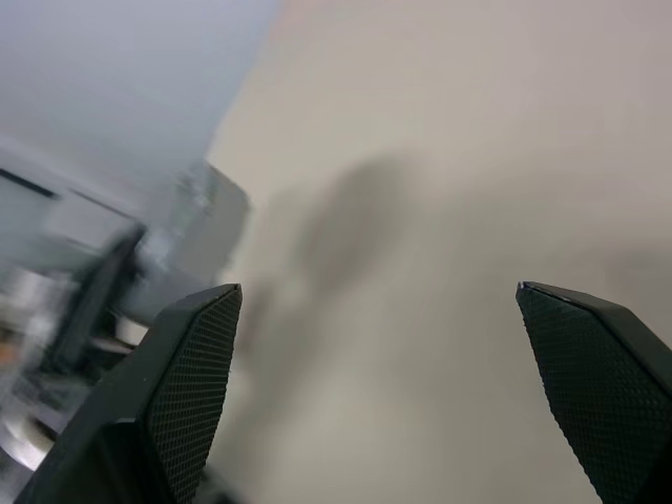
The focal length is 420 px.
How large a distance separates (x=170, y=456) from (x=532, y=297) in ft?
0.269

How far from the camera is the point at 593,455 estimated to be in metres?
0.073

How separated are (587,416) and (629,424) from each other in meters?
0.011

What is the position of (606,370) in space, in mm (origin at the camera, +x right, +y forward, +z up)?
(47, 70, -20)

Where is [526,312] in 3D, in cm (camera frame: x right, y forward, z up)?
(4.7, 10.0, -1.5)

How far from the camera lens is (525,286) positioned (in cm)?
10.2

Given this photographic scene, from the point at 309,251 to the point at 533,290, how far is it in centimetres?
20.9

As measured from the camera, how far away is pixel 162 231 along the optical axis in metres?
0.184

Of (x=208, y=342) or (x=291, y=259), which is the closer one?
(x=208, y=342)

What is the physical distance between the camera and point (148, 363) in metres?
0.065

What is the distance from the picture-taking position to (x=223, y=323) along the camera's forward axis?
8.9 centimetres

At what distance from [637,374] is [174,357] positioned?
72 mm

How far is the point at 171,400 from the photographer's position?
6.4 cm

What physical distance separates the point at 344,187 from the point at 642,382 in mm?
243

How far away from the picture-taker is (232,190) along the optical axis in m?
0.197

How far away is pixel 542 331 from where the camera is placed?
92mm

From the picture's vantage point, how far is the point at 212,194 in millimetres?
188

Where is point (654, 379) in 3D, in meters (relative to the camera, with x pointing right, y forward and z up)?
(0.048, 0.061, -0.019)
